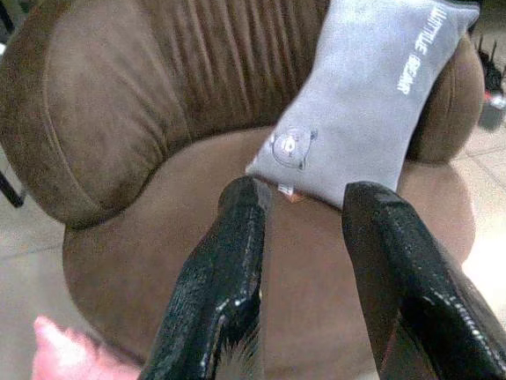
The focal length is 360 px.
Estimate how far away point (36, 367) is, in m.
0.457
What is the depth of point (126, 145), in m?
0.636
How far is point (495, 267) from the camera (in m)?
0.941
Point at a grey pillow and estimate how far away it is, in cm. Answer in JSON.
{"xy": [388, 40], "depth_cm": 59.8}
